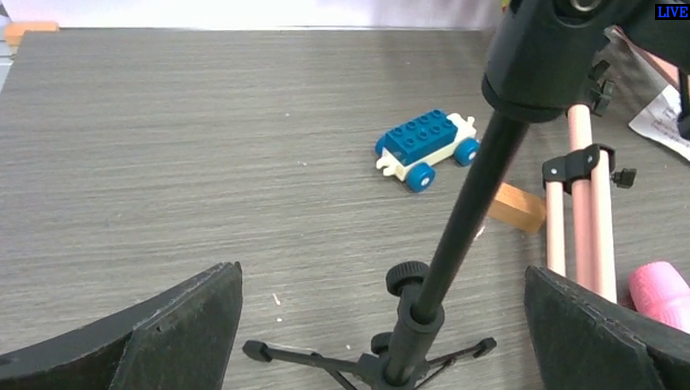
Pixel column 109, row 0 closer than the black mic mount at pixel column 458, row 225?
No.
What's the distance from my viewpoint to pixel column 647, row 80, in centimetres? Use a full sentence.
Pixel column 647, row 80 has a depth from the camera of 60.4cm.
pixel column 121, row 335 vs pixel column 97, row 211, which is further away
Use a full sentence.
Checking pixel column 121, row 335 against pixel column 97, row 211, the farther from the camera turns out to be pixel column 97, row 211.
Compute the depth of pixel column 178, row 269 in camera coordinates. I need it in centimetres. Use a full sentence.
Pixel column 178, row 269 has a depth from the camera of 38.7cm.
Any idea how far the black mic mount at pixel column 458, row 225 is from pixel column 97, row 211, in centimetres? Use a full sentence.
Between the black mic mount at pixel column 458, row 225 and pixel column 97, row 211, the distance is 35.9cm.
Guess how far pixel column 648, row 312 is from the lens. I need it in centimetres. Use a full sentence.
From the lens, pixel column 648, row 312 is about 35.9cm away.
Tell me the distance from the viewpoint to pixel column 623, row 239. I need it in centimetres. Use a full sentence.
Pixel column 623, row 239 lies at roughly 43.1cm from the camera.
